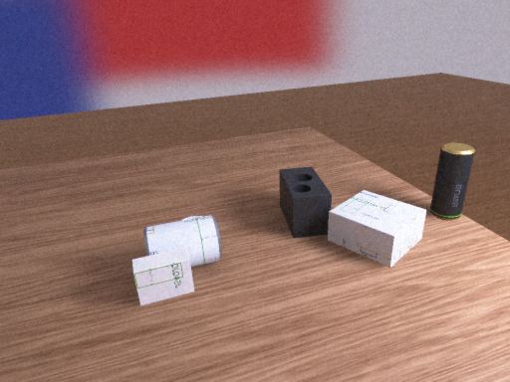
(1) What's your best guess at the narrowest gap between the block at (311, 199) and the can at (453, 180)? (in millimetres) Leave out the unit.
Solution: 205
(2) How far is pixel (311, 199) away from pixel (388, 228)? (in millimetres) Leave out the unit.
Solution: 132
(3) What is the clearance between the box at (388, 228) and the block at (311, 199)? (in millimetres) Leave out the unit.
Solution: 8
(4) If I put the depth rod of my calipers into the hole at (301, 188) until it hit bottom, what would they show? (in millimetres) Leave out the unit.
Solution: 11
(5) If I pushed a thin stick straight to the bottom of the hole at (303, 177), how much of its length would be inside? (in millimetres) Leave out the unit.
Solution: 10
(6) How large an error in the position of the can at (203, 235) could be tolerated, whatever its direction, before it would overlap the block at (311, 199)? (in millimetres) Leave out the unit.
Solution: 133
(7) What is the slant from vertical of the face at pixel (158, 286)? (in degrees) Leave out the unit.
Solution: 0
